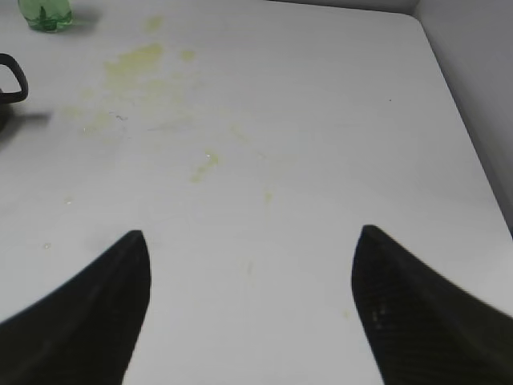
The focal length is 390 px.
To grasp the mug handle, the jaws have to slide left.
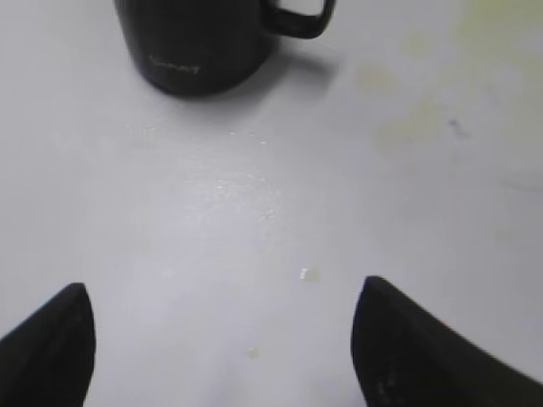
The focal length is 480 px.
To grasp the mug handle, the jaws have to slide right.
